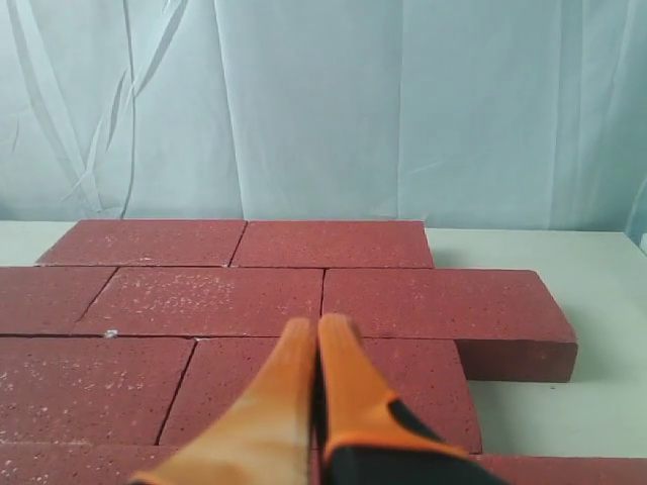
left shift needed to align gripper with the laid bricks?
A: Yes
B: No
A
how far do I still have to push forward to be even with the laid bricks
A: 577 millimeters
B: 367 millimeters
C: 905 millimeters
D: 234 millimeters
B
